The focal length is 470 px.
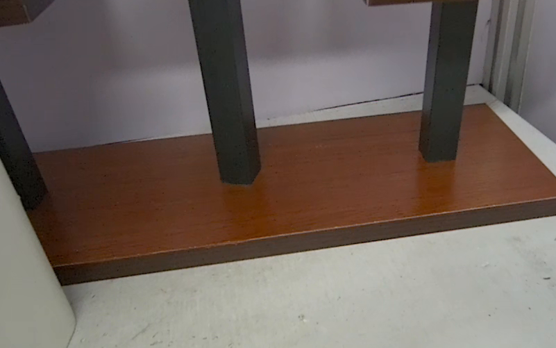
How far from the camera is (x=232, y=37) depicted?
0.997 ft

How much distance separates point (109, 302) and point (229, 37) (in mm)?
171

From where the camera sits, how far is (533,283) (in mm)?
269

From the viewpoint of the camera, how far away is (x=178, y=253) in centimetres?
30.9

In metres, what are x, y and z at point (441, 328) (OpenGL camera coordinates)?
(0.093, -0.082, -0.251)

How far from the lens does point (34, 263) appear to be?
0.256m

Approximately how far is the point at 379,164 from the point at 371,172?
14 millimetres

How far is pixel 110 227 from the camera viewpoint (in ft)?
1.102

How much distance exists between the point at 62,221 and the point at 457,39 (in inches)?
11.76

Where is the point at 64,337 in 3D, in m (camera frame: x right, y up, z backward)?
(-0.117, -0.086, -0.273)

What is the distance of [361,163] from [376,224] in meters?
0.072

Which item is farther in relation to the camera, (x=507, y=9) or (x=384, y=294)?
(x=507, y=9)

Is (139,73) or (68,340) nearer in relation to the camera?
(68,340)

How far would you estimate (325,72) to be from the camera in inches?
18.10

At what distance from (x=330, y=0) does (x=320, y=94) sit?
0.276 feet

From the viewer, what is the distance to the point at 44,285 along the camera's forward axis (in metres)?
0.262

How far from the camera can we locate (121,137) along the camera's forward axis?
453mm

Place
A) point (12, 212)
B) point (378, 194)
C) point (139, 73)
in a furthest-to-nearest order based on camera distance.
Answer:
point (139, 73) > point (378, 194) > point (12, 212)

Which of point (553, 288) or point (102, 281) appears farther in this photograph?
point (102, 281)

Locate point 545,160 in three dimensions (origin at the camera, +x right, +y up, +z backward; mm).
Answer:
(228, 10, -372)

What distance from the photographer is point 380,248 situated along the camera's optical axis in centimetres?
31.2

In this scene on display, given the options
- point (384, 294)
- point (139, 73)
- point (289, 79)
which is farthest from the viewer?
point (289, 79)

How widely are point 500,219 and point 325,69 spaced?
0.219 metres
